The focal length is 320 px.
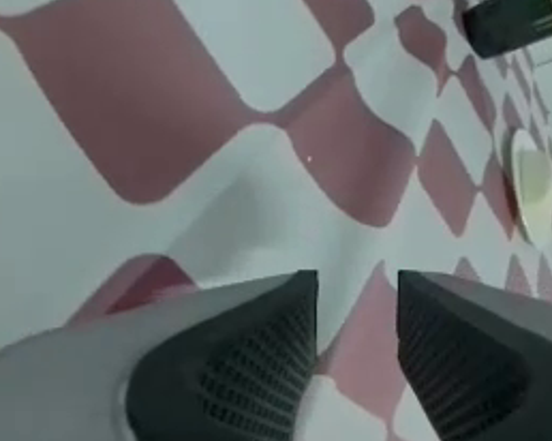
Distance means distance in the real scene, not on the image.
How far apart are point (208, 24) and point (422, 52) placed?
0.182 m

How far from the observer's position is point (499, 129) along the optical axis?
11.69 inches

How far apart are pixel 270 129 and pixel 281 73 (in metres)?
0.031

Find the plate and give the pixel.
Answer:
(538, 189)

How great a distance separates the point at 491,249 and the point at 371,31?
221 mm

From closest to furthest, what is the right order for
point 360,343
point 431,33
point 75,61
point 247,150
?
point 75,61, point 247,150, point 360,343, point 431,33

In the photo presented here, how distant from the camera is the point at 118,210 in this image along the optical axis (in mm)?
118

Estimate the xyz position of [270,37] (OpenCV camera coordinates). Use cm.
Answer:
(-0.7, -9.1, 14.9)

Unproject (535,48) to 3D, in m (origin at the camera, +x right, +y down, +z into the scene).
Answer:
(0.881, -0.555, 0.755)

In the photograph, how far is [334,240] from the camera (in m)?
0.164

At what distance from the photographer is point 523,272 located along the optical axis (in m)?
0.293

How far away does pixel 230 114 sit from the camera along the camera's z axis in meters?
0.139

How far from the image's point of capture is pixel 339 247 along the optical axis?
0.540ft

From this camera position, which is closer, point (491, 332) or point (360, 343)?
point (491, 332)

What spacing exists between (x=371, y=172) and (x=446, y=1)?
249 mm

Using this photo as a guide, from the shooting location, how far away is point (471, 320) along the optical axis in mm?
70

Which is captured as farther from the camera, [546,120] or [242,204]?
[546,120]

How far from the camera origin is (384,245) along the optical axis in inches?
7.09
